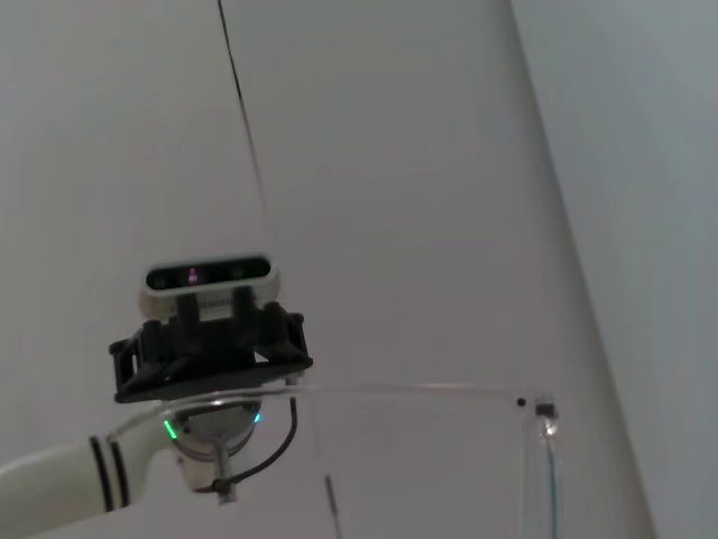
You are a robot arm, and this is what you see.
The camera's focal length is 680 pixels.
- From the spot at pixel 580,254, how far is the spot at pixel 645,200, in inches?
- ~6.3 in
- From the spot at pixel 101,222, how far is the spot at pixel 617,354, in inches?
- ~24.9 in
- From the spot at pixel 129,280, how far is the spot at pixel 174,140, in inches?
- ~6.8 in
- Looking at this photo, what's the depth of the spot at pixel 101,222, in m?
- ~0.800 m
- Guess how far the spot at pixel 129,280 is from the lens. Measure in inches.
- ~31.4 in
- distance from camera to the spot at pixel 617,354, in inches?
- ~32.6 in
